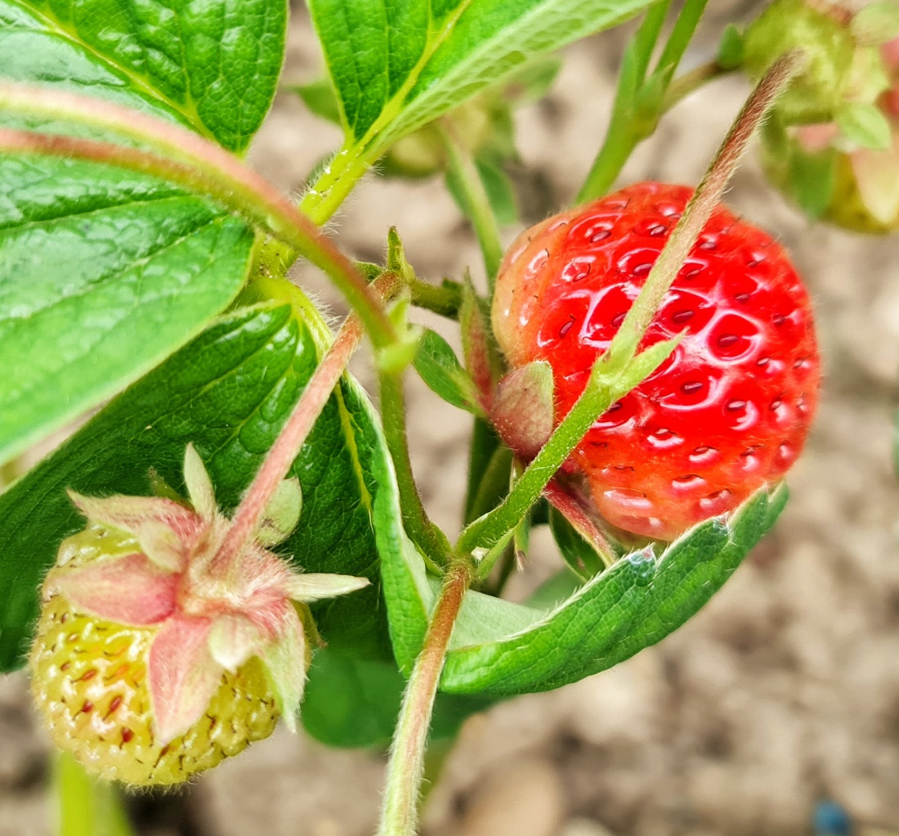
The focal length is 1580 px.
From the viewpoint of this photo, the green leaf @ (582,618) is 12.6 centimetres away.
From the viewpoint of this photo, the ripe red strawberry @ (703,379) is 14.2 centimetres away.
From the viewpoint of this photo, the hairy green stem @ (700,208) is 12.7 centimetres away.
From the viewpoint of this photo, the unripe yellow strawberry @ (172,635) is 12.2 centimetres away.
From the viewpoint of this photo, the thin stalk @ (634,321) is 12.2 centimetres away.
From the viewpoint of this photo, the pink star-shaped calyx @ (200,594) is 12.2 centimetres away.
